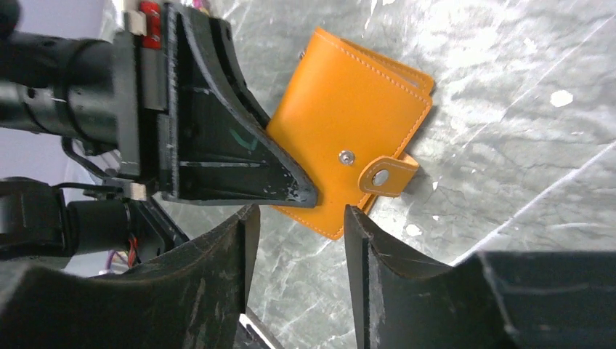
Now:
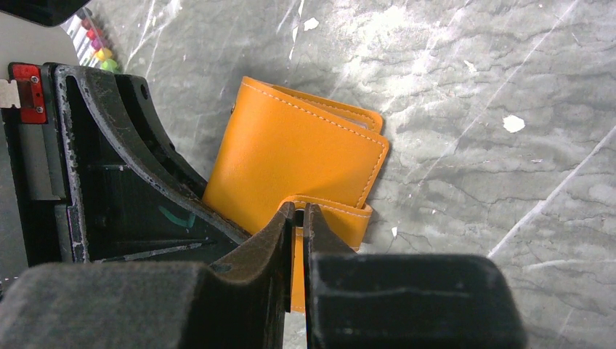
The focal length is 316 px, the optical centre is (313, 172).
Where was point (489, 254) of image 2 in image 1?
[518, 212]
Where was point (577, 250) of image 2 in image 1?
[601, 215]
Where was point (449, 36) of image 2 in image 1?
[515, 16]
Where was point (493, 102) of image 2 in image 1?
[546, 78]
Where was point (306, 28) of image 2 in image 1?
[384, 3]
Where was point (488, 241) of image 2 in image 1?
[519, 201]
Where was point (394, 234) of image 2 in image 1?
[434, 188]
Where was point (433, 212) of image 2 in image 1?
[472, 171]
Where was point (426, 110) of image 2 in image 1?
[481, 81]
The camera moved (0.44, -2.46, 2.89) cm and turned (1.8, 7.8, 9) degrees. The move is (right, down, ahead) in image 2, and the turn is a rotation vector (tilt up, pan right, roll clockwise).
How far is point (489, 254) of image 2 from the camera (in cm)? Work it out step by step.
Match in image 1: (518, 212)
Lens distortion: small
Corrected for the turn = (518, 212) rotated by (-1.8, -7.8, -9) degrees = (466, 192)
Disparity in y = 192 - 254 = -62 px
Pixels from centre = 192 - 172 = 20 px
Depth = (focal length * move down - pixels from centre * move ahead) / disparity = (316 * (-2.46) - 20 * 2.89) / (-62) = (-777.36 - 57.8) / (-62) = -835.16 / (-62) = 13.5 cm
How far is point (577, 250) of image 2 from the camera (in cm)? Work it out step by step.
Match in image 1: (601, 215)
Lens distortion: small
Corrected for the turn = (601, 215) rotated by (-1.8, -7.8, -9) degrees = (535, 182)
Disparity in y = 182 - 250 = -68 px
Pixels from centre = 182 - 172 = 10 px
Depth = (focal length * move down - pixels from centre * move ahead) / disparity = (316 * (-2.46) - 10 * 2.89) / (-68) = (-777.36 - 28.9) / (-68) = -806.26 / (-68) = 11.9 cm
